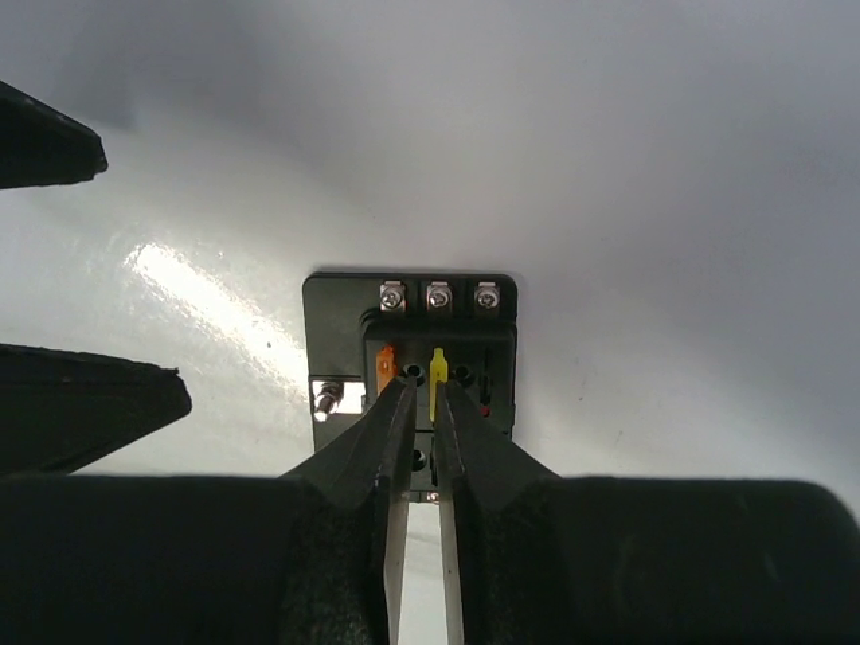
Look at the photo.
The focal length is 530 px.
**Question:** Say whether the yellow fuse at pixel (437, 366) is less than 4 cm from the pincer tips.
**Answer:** Yep

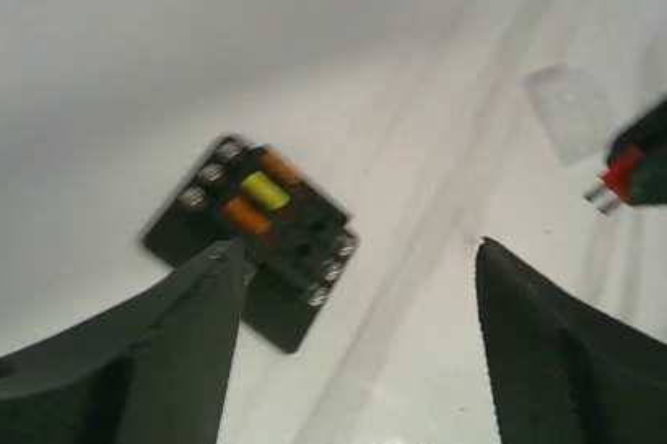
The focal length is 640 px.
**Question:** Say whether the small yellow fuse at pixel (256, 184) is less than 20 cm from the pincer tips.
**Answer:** Yep

